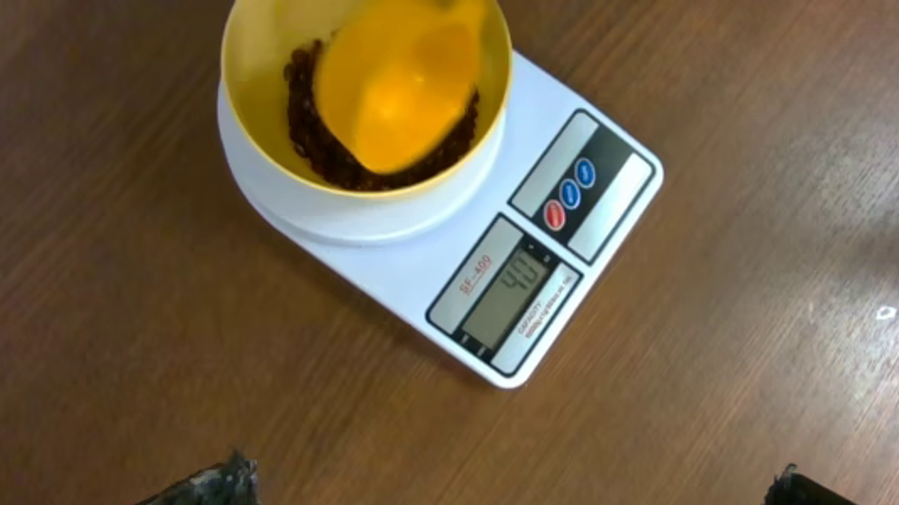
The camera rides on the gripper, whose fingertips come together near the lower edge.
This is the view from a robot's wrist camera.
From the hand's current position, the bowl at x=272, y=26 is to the left.
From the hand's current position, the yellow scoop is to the left.
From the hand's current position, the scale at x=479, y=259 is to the left.
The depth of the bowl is 242mm.
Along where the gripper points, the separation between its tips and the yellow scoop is 190mm.
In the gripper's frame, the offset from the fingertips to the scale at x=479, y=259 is 21mm to the left, 31mm down and 194mm forward.
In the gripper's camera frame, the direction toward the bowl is up.
